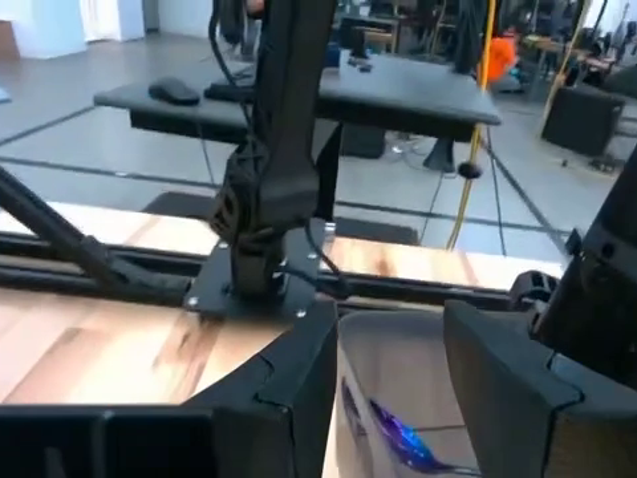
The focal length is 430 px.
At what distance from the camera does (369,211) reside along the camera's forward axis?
2.469m

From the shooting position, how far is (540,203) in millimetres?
2941

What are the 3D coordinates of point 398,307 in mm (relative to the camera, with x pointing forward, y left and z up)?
(476, -91, -77)

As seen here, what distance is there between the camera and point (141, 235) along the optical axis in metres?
0.574

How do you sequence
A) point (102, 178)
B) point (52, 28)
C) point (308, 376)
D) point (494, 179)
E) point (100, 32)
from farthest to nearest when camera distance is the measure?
1. point (100, 32)
2. point (52, 28)
3. point (494, 179)
4. point (102, 178)
5. point (308, 376)

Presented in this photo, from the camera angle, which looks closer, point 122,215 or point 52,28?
point 122,215

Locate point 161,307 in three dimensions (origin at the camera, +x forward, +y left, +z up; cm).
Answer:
(45.7, 16.1, -7.1)

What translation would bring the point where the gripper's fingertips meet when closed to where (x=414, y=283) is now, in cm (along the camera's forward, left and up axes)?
(40.2, -9.7, -3.5)

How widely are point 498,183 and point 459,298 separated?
9.770 ft

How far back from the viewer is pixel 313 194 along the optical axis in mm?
390

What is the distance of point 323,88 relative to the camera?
837 mm

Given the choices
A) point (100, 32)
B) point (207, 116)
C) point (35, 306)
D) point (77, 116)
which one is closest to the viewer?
point (35, 306)

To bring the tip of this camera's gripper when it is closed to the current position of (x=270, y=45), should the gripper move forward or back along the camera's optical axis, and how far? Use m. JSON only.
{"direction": "forward", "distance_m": 0.202}

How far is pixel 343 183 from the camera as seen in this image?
278.6cm

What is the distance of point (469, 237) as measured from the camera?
2410 mm

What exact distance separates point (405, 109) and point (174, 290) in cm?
56.3

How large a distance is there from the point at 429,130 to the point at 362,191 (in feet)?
6.184

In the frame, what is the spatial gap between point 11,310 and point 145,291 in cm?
12.3

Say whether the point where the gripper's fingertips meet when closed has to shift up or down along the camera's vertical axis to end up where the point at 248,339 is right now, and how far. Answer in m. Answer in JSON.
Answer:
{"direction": "down", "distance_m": 0.079}

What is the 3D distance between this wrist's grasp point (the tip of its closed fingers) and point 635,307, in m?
0.105

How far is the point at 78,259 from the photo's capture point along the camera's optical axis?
439 millimetres

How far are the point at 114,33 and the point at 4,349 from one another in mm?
5783

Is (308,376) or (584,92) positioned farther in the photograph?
(584,92)

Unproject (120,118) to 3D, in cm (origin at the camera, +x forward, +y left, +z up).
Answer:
(343.3, 151.7, 92.6)

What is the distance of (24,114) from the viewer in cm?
320.5

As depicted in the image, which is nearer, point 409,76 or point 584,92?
point 409,76
